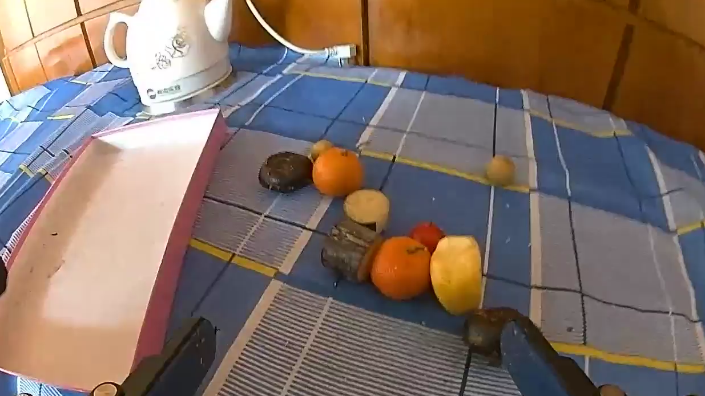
1. What width must the gripper clear to close on the dark round fruit located at (285, 171)?
a) 44 mm
b) 69 mm
a
2. In this picture, how far from the camera is the small red fruit located at (427, 236)?
a) 508 mm
b) 109 mm
c) 235 mm
c
3. Of the two, the white kettle located at (176, 56) and the small tan fruit located at (500, 168), which is closest to the camera?
a) the white kettle
b) the small tan fruit
b
